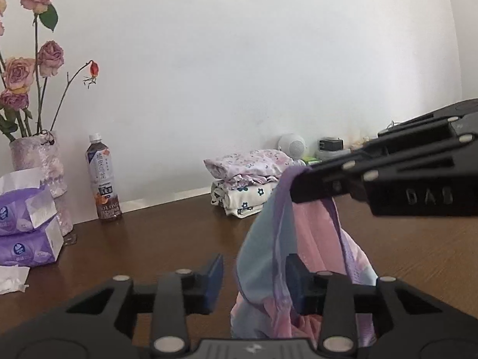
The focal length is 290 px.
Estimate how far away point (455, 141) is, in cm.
10.5
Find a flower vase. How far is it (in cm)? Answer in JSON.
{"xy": [39, 150], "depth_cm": 48.5}
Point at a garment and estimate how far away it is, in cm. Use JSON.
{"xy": [260, 166], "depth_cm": 61.5}
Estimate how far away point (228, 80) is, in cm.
75.6
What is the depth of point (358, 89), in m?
0.958
